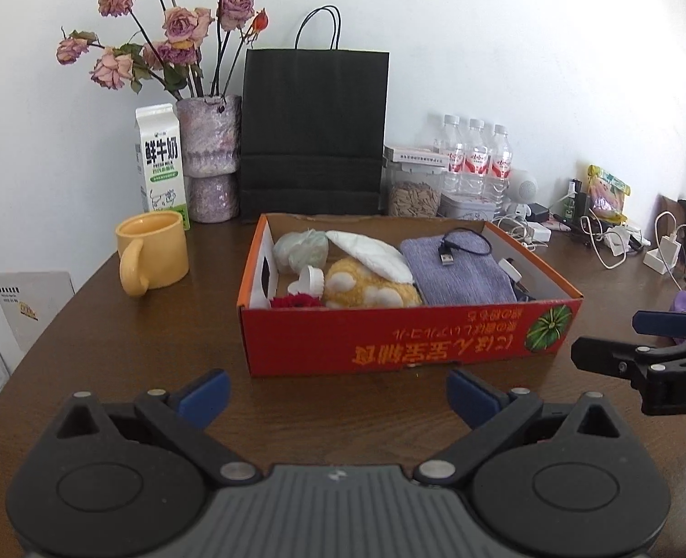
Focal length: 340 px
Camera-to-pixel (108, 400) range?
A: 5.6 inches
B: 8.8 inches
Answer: B: 8.8 inches
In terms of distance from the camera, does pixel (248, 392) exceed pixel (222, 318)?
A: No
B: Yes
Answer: A: No
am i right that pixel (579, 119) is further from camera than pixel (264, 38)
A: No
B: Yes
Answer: B: Yes
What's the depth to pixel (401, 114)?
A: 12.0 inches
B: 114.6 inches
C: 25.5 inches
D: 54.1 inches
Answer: C: 25.5 inches
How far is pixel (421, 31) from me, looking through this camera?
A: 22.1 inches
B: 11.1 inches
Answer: A: 22.1 inches
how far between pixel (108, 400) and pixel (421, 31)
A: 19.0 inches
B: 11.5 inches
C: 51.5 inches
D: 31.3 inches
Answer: D: 31.3 inches
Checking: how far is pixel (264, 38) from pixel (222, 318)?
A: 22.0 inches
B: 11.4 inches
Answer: A: 22.0 inches
